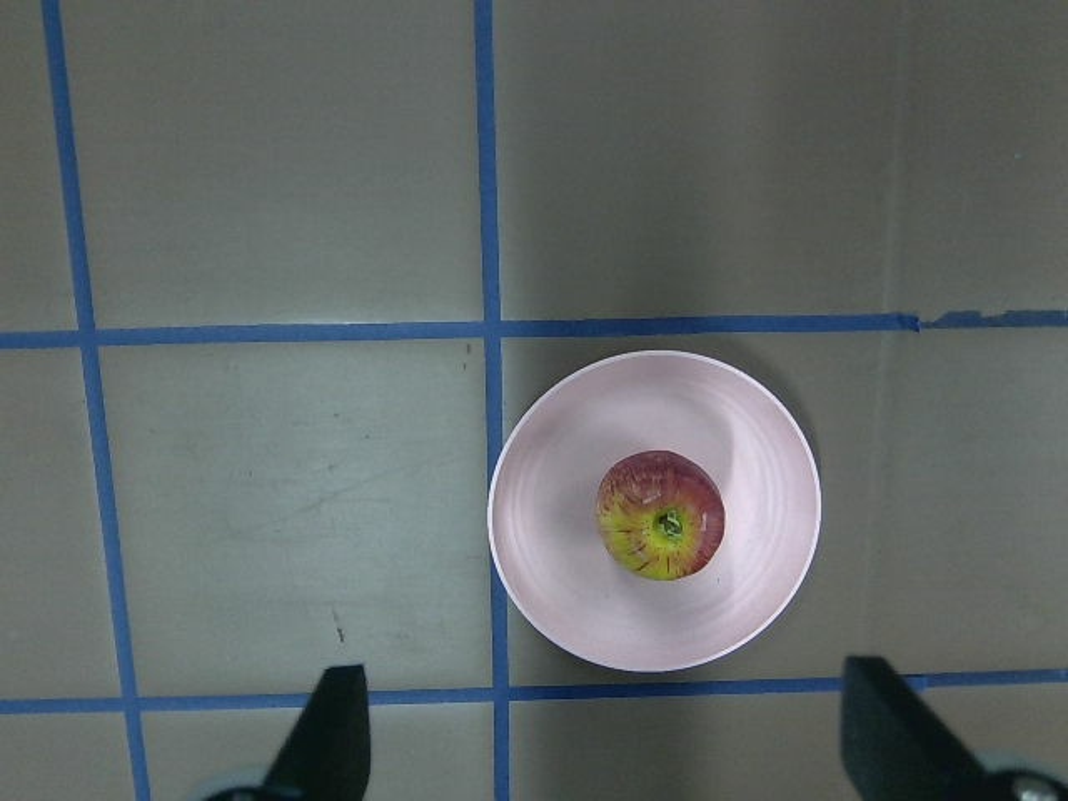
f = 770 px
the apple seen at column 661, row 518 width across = 68 millimetres
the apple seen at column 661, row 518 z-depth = 415 millimetres
